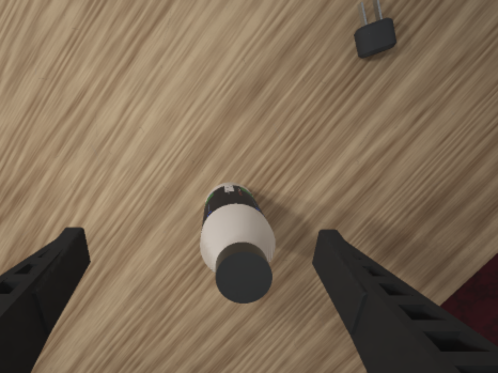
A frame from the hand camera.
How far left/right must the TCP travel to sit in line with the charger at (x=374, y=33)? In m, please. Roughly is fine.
right by 0.14 m
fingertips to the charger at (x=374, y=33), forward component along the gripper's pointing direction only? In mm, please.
167 mm
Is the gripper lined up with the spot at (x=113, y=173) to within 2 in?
nope
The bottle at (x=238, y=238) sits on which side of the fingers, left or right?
right
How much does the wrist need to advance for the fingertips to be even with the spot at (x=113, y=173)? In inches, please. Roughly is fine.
7 in
